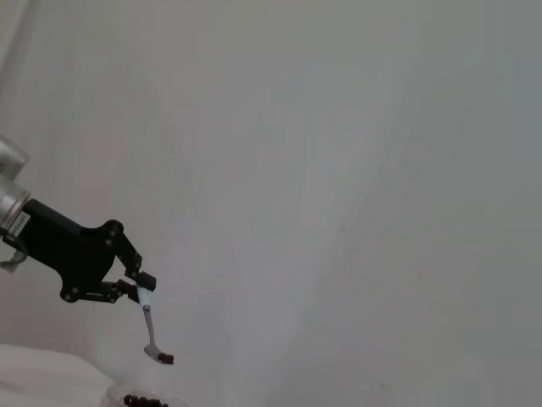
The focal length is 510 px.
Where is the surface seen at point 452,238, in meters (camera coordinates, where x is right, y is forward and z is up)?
(0.171, 0.502, -0.033)

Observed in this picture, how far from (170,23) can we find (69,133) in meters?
0.246

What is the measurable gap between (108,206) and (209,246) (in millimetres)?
198

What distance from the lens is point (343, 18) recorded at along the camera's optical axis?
614 mm

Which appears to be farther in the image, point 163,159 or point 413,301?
point 163,159

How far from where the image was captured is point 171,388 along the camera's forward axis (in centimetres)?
66.8

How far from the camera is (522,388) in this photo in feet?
1.438

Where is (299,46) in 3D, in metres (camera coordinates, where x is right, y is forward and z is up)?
(0.028, 0.639, 0.197)

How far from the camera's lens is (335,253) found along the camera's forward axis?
569 millimetres

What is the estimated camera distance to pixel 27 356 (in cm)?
74.1

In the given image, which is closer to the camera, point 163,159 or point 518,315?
point 518,315

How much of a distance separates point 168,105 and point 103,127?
12.8 cm

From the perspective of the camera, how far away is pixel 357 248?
556mm

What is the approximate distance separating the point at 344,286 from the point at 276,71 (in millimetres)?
283

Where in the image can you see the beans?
[145, 400]

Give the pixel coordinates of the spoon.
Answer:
[151, 335]

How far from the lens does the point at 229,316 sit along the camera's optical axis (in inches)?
24.92

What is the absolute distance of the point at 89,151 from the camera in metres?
0.799
